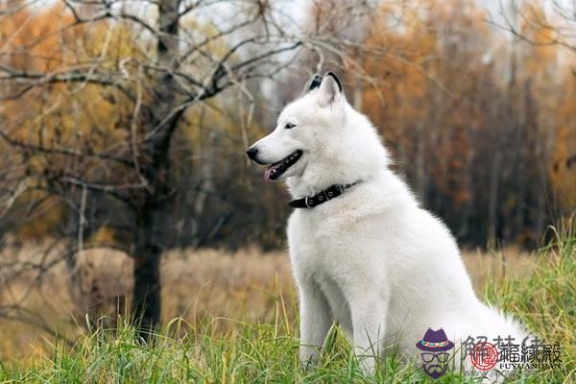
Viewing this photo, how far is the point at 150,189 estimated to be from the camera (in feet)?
42.9

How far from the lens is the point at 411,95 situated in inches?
2132

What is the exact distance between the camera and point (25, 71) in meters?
13.3

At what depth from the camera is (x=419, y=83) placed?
54.8 m

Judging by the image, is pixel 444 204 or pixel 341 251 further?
pixel 444 204

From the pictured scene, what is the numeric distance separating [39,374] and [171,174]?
795 cm

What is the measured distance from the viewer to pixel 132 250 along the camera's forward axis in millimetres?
14659

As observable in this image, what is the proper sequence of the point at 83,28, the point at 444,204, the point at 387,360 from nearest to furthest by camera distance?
1. the point at 387,360
2. the point at 83,28
3. the point at 444,204

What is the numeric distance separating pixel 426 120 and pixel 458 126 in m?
1.69

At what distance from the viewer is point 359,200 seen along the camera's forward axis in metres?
7.12

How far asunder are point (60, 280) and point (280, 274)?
3516mm

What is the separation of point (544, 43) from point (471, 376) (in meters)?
5.63

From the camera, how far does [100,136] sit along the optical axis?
17.7 meters

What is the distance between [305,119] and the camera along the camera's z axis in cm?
731

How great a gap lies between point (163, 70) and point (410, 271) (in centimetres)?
653

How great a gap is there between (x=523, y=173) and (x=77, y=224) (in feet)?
118

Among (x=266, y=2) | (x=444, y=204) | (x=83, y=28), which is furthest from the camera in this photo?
(x=444, y=204)

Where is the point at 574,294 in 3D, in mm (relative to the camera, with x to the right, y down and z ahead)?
(1823, 650, 9633)

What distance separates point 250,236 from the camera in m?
26.2

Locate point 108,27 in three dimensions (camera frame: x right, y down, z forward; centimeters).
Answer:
(-156, -143, 1317)

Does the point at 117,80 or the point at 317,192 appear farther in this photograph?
the point at 117,80

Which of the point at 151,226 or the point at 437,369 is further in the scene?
the point at 151,226

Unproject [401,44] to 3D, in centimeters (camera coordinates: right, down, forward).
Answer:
(121, -156, 1606)
